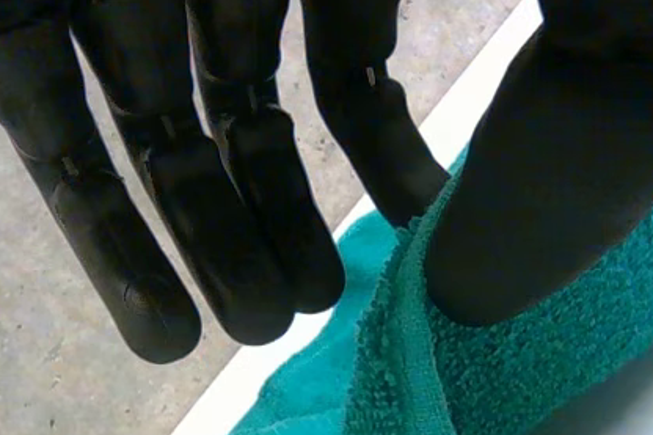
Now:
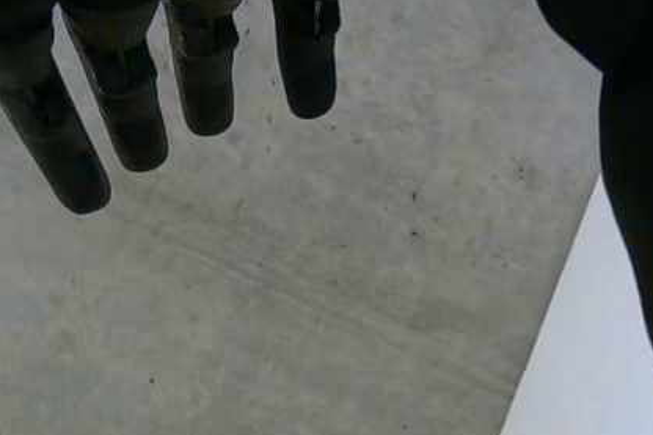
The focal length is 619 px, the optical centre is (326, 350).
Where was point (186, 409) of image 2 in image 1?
out of view
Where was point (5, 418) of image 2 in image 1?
out of view
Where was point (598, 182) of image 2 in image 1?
hidden
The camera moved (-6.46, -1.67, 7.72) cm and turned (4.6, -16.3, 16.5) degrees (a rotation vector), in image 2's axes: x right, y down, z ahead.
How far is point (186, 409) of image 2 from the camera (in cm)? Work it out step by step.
Match in image 1: out of view, so can't triangulate
Depth ≈ 56.0 cm
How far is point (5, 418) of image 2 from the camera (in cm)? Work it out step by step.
Match in image 1: out of view, so can't triangulate
Depth ≈ 54.1 cm
